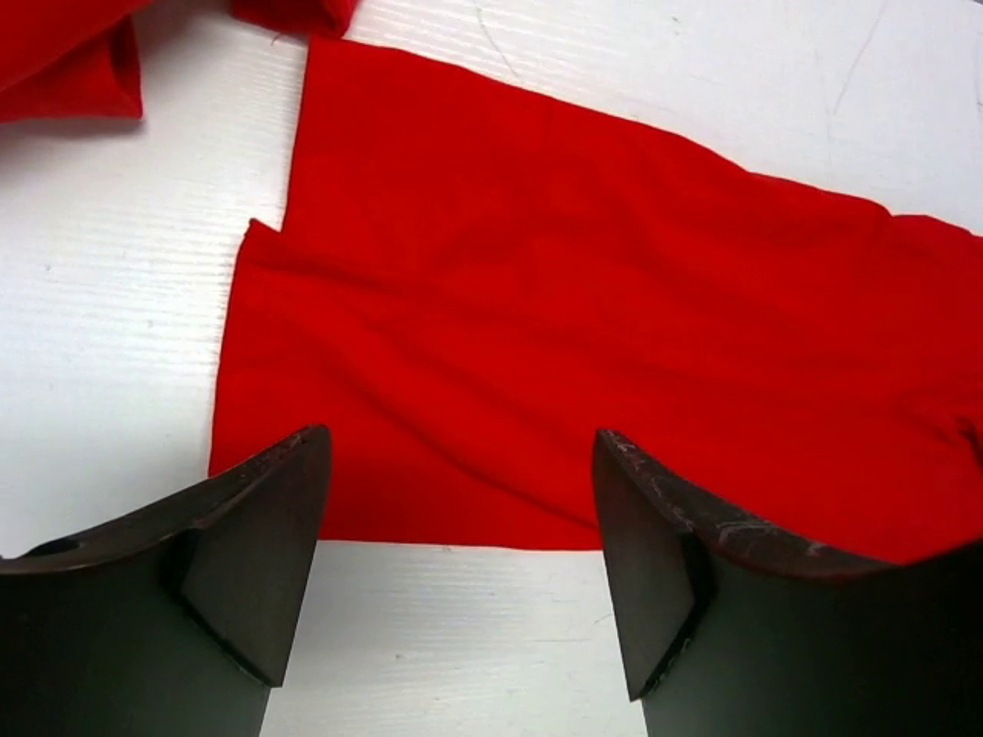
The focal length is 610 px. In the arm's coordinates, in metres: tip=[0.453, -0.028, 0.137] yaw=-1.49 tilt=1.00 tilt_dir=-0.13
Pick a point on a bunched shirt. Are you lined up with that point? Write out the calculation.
Bunched shirt: at (62, 62)
Going straight down, the gripper lands at: (382, 433)
Error right in the picture ≈ -0.116 m
Error up in the picture ≈ 0.125 m
Picture right, in the arm's axes = (cos(yaw), sin(yaw)) = (cos(-1.49), sin(-1.49)) = (0.081, -0.997)
Picture up, in the arm's axes = (-sin(yaw), cos(yaw)) = (0.997, 0.081)
Move = error right * picture right + error up * picture up = -0.116 * (0.081, -0.997) + 0.125 * (0.997, 0.081) = (0.115, 0.126) m
Goal = tip + move = (0.453, -0.028) + (0.115, 0.126) = (0.568, 0.098) m
Distance to move = sqrt(0.115^2 + 0.126^2) = 0.171 m
Lined up (within 0.02 m)? 0.171 >= 0.02, so no
